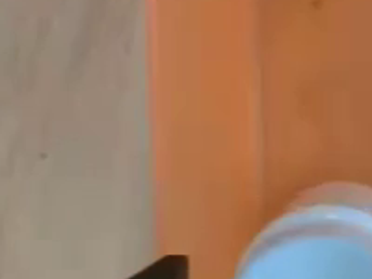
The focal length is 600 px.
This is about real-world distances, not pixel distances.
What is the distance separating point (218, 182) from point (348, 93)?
0.045m

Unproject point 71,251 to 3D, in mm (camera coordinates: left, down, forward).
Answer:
(34, 34, 188)

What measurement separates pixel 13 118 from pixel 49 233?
0.036 metres

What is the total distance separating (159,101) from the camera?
0.590 feet

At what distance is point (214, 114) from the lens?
175 mm

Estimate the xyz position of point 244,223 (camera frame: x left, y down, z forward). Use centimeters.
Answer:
(-1.7, 2.4, 17.3)

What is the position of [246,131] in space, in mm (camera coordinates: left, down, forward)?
(-18, -2, 173)

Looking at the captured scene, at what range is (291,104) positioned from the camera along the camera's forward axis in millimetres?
169

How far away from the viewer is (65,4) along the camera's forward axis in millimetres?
188

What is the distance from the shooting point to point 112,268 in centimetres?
18.5

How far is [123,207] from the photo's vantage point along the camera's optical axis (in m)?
0.183

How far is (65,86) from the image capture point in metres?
0.188

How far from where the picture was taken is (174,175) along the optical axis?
17.9 cm

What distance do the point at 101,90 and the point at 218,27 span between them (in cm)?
3.9

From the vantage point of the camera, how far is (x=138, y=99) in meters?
0.182
